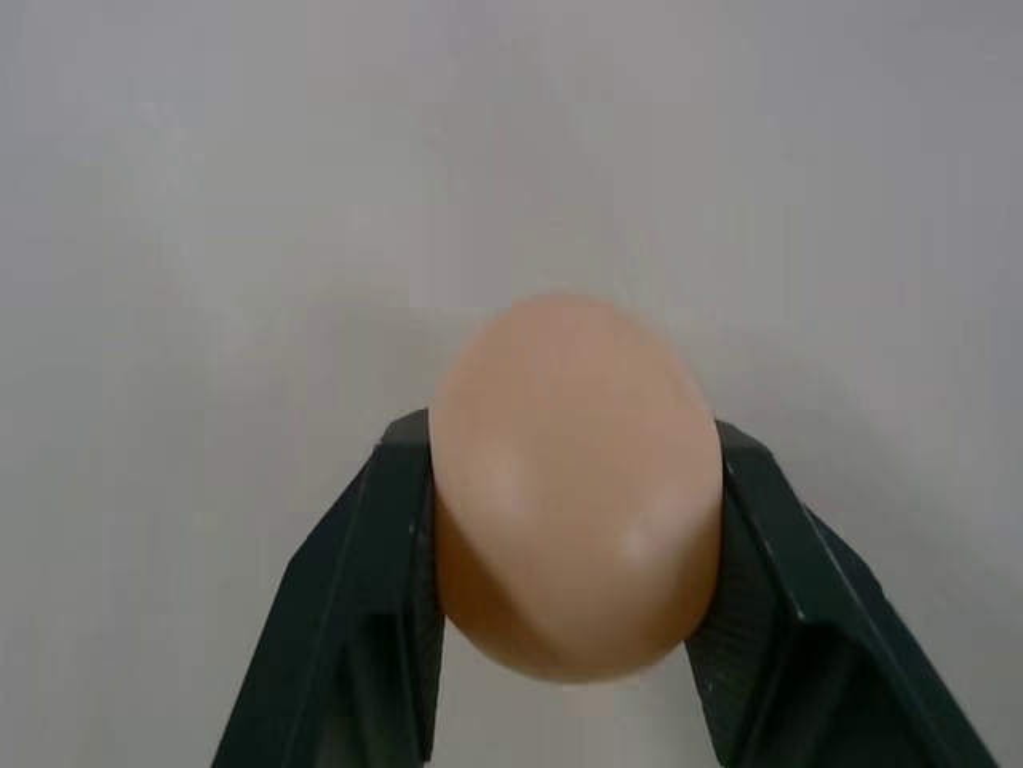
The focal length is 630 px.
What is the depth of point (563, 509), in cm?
6.6
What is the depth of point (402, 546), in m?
0.06
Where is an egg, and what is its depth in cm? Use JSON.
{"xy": [577, 448], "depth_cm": 6.8}
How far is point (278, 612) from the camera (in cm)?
6.1
